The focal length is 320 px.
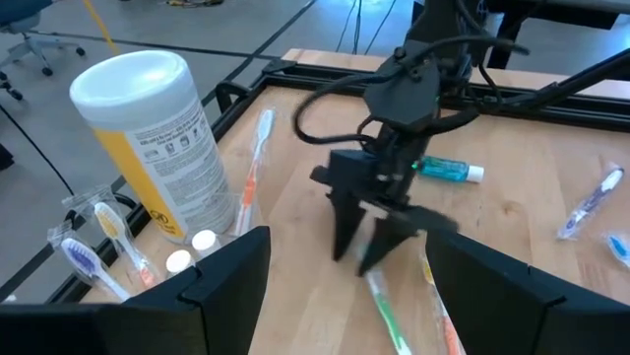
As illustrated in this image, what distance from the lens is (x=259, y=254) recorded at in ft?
0.301

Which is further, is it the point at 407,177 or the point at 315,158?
the point at 315,158

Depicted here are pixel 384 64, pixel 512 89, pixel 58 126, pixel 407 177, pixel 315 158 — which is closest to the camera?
pixel 384 64

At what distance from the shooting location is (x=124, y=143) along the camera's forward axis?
290 mm

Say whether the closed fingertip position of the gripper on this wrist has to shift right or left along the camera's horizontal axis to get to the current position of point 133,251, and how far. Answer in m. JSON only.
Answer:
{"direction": "left", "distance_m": 0.162}

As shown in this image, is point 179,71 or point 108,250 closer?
point 179,71

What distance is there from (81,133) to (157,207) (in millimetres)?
2239

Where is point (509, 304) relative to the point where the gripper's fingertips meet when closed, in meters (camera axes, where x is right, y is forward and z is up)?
(0.030, -0.043, -0.007)

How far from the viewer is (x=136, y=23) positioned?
11.198ft

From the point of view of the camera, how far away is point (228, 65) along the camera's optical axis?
2.625 metres

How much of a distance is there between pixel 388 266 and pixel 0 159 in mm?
2454

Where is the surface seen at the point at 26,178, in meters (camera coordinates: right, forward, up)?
(-1.672, 1.810, 0.009)

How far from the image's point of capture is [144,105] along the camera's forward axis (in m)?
0.274

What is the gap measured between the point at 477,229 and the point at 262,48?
9.033ft

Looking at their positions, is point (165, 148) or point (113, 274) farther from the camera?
point (113, 274)

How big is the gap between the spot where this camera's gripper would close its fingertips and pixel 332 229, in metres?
0.310

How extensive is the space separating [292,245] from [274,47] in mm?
2714

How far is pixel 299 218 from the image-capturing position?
43.3 cm

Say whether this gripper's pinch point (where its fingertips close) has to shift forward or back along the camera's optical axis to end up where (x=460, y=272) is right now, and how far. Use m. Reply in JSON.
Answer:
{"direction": "back", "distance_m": 0.025}

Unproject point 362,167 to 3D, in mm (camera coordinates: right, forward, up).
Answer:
(43, 303, 13)

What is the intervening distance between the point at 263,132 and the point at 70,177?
1.995 metres

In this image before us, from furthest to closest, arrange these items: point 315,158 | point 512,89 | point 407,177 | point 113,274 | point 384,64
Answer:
point 512,89 → point 315,158 → point 113,274 → point 407,177 → point 384,64

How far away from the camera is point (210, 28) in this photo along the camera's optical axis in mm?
3190

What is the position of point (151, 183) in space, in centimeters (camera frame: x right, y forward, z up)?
(-17.2, 32.7, -0.3)

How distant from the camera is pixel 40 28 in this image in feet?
11.066

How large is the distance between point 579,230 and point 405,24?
10.010 ft

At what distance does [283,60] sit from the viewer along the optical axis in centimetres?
72.4
